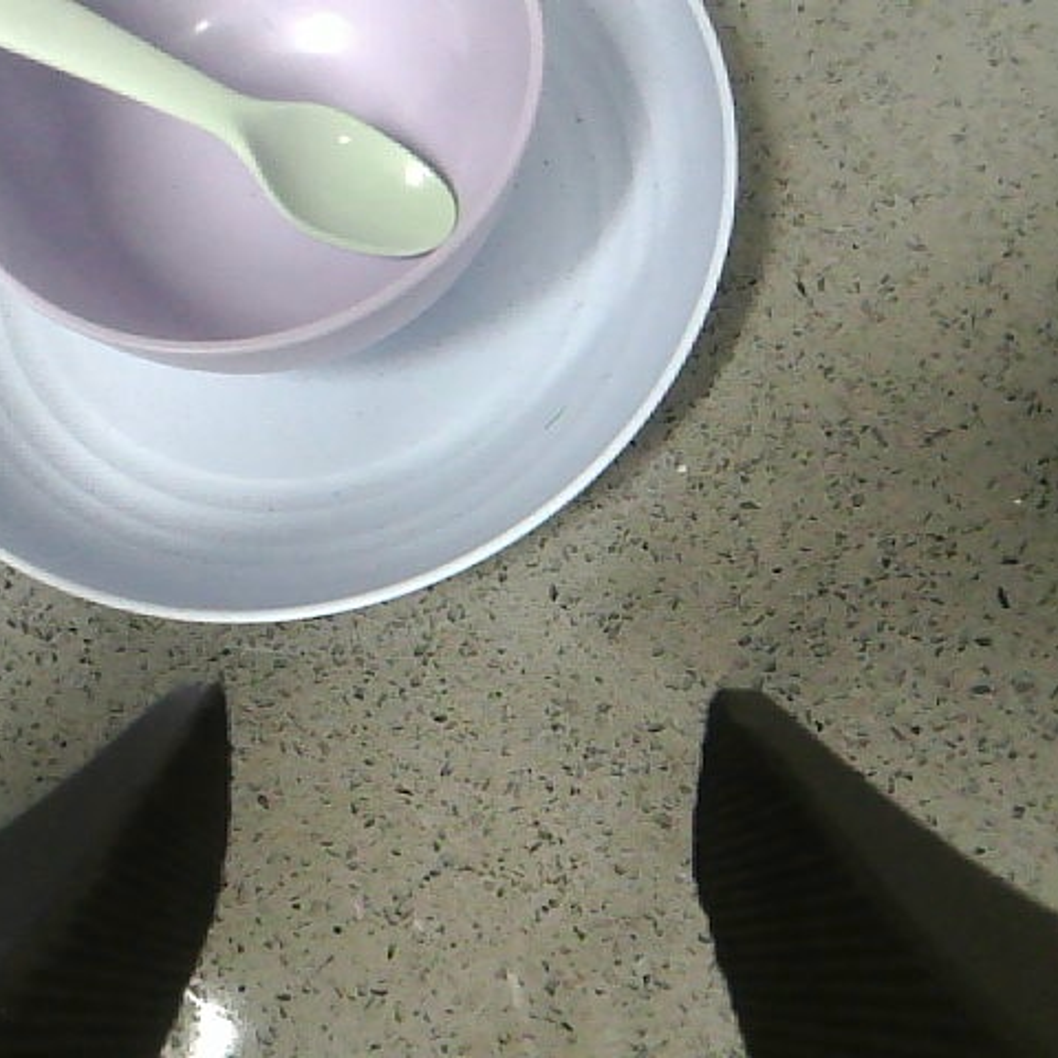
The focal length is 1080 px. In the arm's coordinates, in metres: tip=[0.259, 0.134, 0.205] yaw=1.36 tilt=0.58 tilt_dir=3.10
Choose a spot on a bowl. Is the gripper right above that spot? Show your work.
Bowl: at (111, 210)
Spot straight below the gripper: (520, 737)
Gap right in the image ≈ -0.102 m
Gap up in the image ≈ 0.127 m
Image right, in the arm's axes = (cos(yaw), sin(yaw)) = (cos(1.36), sin(1.36)) = (0.209, 0.978)
Image up, in the arm's axes = (-sin(yaw), cos(yaw)) = (-0.978, 0.209)
Move = gap right * image right + gap up * image up = -0.102 * (0.209, 0.978) + 0.127 * (-0.978, 0.209) = (-0.146, -0.073) m
Target = tip + move = (0.259, 0.134) + (-0.146, -0.073) = (0.113, 0.061) m
Distance to move = sqrt((-0.146)^2 + (-0.073)^2) = 0.163 m
Lined up (within 0.02 m)? 0.163 >= 0.02, so no
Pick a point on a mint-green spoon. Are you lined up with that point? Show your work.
Mint-green spoon: at (347, 186)
Spot straight below the gripper: (520, 737)
Gap right in the image ≈ -0.044 m
Gap up in the image ≈ 0.133 m
Image right, in the arm's axes = (cos(yaw), sin(yaw)) = (cos(1.36), sin(1.36)) = (0.209, 0.978)
Image up, in the arm's axes = (-sin(yaw), cos(yaw)) = (-0.978, 0.209)
Move = gap right * image right + gap up * image up = -0.044 * (0.209, 0.978) + 0.133 * (-0.978, 0.209) = (-0.139, -0.015) m
Target = tip + move = (0.259, 0.134) + (-0.139, -0.015) = (0.120, 0.119) m
Distance to move = sqrt((-0.139)^2 + (-0.015)^2) = 0.140 m
Lined up (within 0.02 m)? 0.140 >= 0.02, so no
